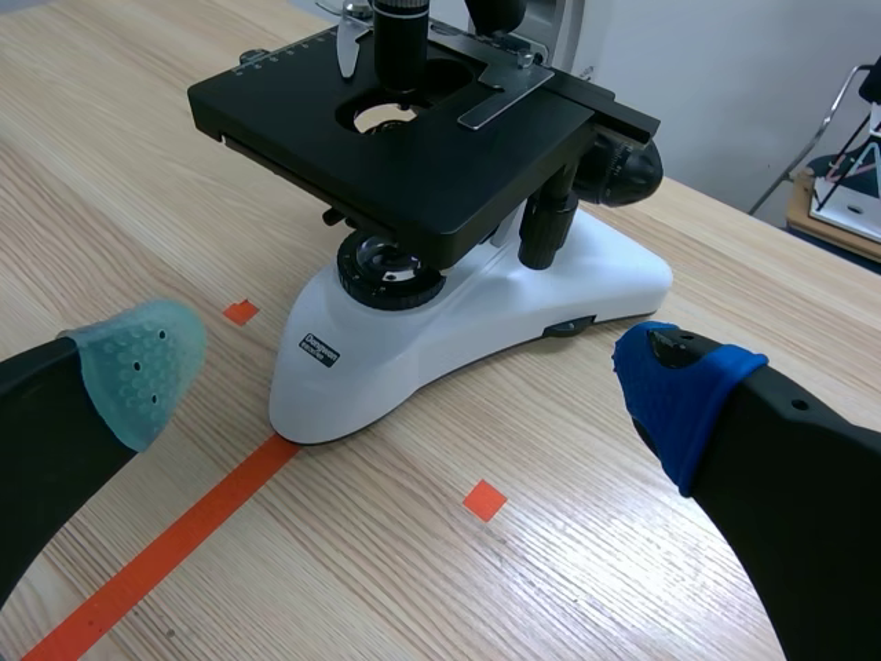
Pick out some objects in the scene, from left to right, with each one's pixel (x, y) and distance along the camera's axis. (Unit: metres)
- orange tape strip: [105, 607]; 0.264 m
- orange tape square: [241, 313]; 0.386 m
- black and white microscope: [459, 164]; 0.207 m
- orange tape square: [485, 501]; 0.317 m

